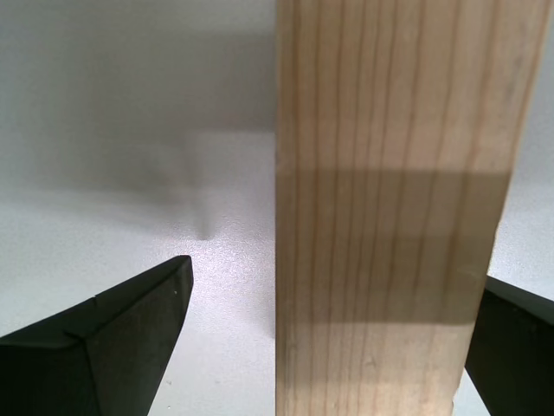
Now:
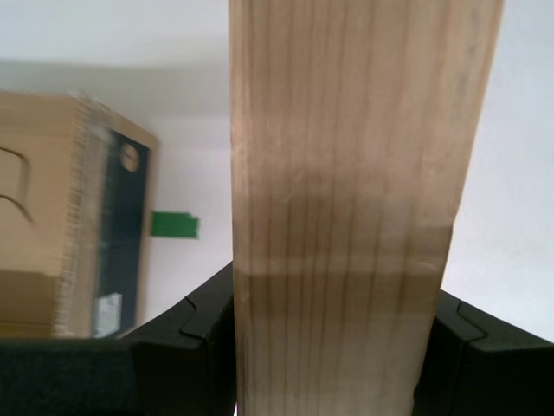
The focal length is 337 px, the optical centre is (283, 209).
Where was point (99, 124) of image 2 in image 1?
out of view
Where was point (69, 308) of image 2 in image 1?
out of view
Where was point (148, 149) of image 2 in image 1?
out of view
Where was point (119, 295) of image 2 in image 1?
out of view
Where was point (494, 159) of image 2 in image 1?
out of view
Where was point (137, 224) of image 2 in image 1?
out of view
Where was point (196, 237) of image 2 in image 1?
out of view
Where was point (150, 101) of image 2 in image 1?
out of view
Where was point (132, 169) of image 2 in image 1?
out of view
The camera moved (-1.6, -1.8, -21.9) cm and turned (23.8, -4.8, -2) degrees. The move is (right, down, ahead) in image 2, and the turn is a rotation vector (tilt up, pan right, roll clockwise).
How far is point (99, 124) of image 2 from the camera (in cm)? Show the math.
In image 1: out of view, so can't triangulate
Depth by eye ≈ 23.4 cm
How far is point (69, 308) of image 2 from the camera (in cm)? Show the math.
In image 1: out of view, so can't triangulate
Depth by eye ≈ 21.2 cm
